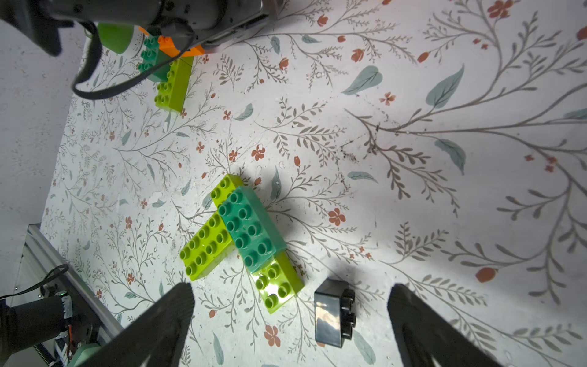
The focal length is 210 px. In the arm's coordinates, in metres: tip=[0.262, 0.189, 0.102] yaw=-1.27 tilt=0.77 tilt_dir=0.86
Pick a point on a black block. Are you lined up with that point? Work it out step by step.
Black block: at (333, 294)
Going straight down, the gripper lands at: (340, 260)
Error right in the image ≈ 0.001 m
Error up in the image ≈ -0.017 m
Image right, in the arm's axes = (cos(yaw), sin(yaw)) = (cos(-1.27), sin(-1.27)) = (0.296, -0.955)
Image up, in the arm's axes = (-sin(yaw), cos(yaw)) = (0.955, 0.296)
Move = error right * image right + error up * image up = 0.001 * (0.296, -0.955) + (-0.017) * (0.955, 0.296) = (-0.016, -0.006) m
Goal = tip + move = (0.262, 0.189) + (-0.016, -0.006) = (0.246, 0.183) m
Distance to move = sqrt((-0.016)^2 + (-0.006)^2) = 0.017 m
Lined up (within 0.02 m)? 0.017 < 0.02, so yes
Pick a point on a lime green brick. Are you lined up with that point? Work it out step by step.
Lime green brick: at (211, 245)
Going straight down, the gripper lands at: (340, 260)
Error right in the image ≈ -0.106 m
Error up in the image ≈ 0.009 m
Image right, in the arm's axes = (cos(yaw), sin(yaw)) = (cos(-1.27), sin(-1.27)) = (0.296, -0.955)
Image up, in the arm's axes = (-sin(yaw), cos(yaw)) = (0.955, 0.296)
Move = error right * image right + error up * image up = -0.106 * (0.296, -0.955) + 0.009 * (0.955, 0.296) = (-0.023, 0.104) m
Goal = tip + move = (0.262, 0.189) + (-0.023, 0.104) = (0.239, 0.293) m
Distance to move = sqrt((-0.023)^2 + 0.104^2) = 0.107 m
Lined up (within 0.02 m)? 0.107 >= 0.02, so no
